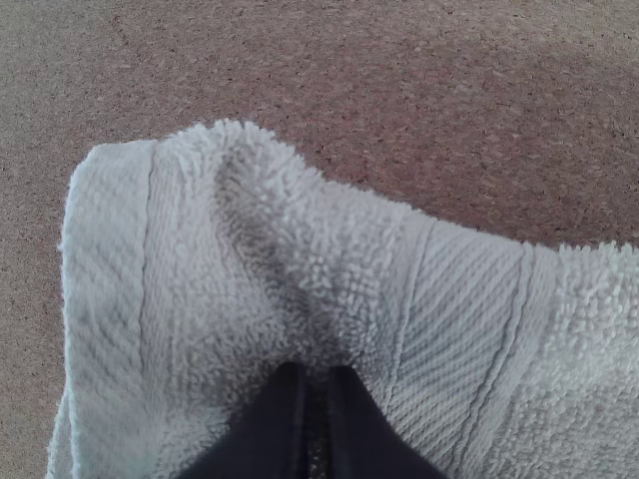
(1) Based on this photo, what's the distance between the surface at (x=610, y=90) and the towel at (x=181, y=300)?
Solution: 4.2 in
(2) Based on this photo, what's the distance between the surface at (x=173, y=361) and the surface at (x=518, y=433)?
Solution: 2.7 in
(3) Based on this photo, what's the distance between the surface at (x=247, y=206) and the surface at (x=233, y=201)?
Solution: 0.1 in
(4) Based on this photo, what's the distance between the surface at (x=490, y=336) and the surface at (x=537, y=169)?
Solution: 1.6 in
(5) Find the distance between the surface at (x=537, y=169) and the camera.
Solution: 4.5 in
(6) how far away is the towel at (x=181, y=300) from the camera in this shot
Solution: 4.0 in
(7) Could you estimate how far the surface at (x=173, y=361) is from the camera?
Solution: 4.0 in
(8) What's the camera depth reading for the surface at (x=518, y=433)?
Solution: 3.9 in
